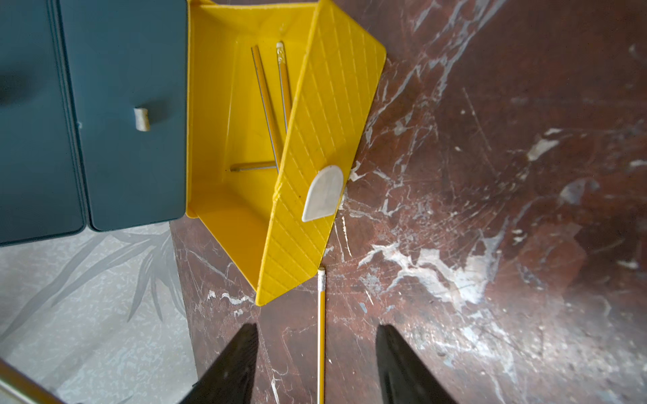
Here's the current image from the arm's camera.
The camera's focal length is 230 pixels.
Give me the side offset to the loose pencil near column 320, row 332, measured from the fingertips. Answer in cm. It comes to 0.3 centimetres to the right.
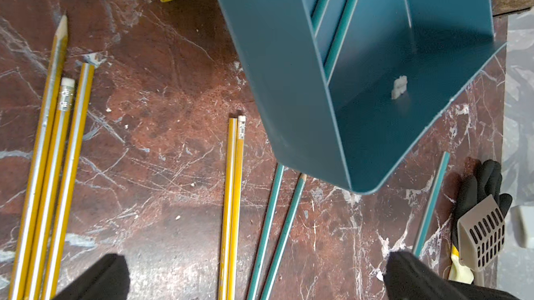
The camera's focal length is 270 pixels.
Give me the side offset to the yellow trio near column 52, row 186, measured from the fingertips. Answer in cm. It comes to 12.5 centimetres to the left.
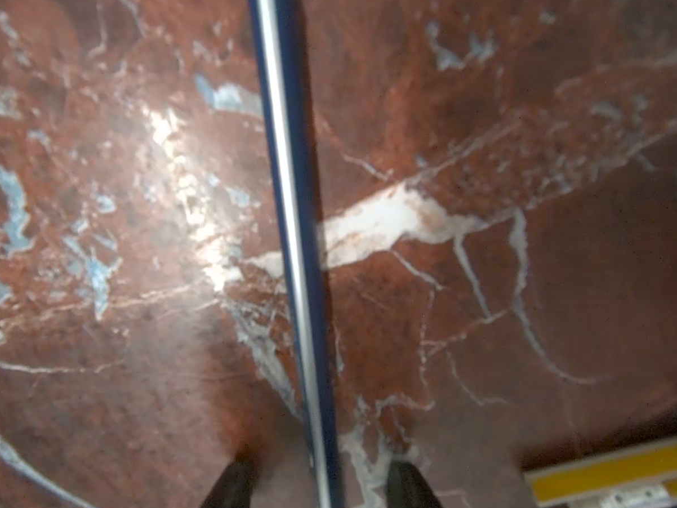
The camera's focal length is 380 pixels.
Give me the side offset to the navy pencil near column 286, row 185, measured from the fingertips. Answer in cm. It comes to 0.6 centimetres to the left.
